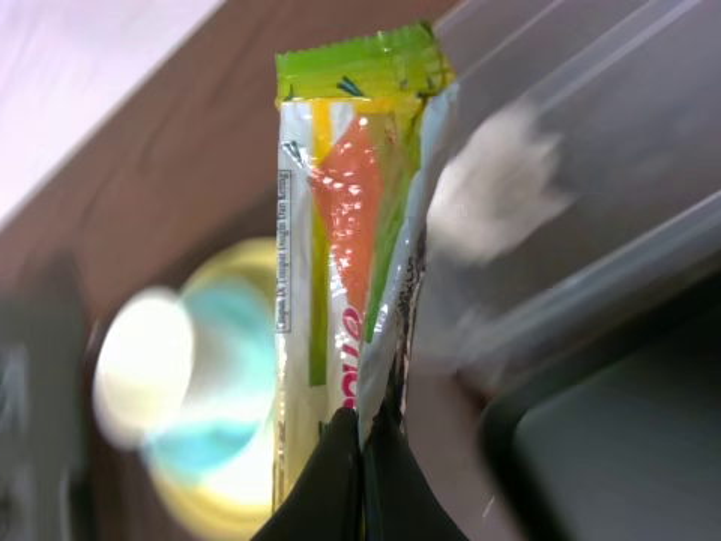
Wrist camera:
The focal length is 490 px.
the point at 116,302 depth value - 44.3 cm
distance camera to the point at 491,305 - 27.3 cm
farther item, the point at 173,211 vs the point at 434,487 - the point at 173,211
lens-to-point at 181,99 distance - 47.1 cm
